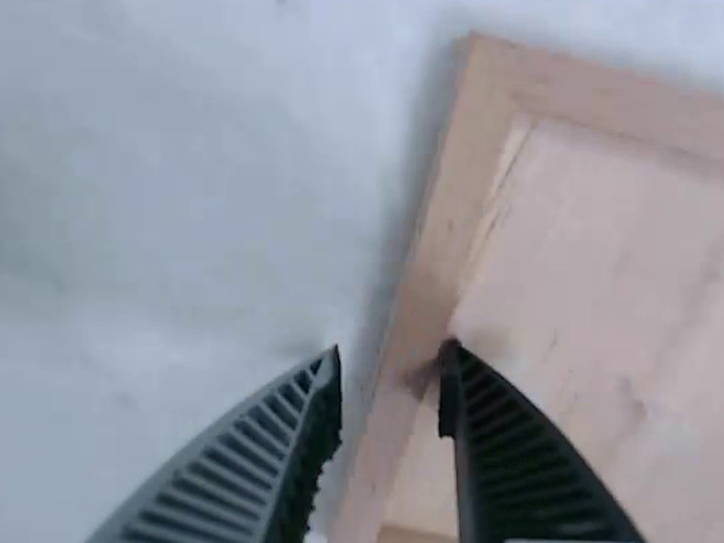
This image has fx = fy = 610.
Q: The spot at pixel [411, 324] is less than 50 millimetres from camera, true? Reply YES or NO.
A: NO
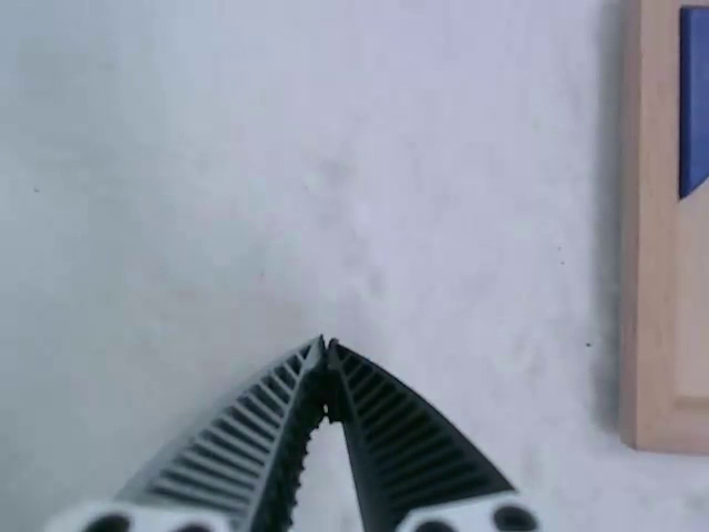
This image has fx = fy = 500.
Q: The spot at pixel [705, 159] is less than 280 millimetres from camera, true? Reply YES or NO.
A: YES
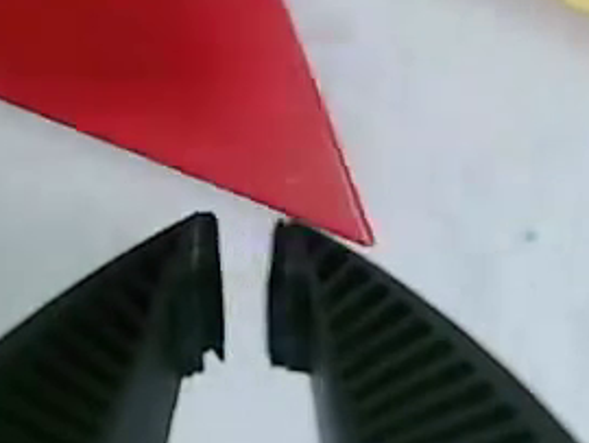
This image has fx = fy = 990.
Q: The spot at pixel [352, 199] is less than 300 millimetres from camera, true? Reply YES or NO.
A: YES
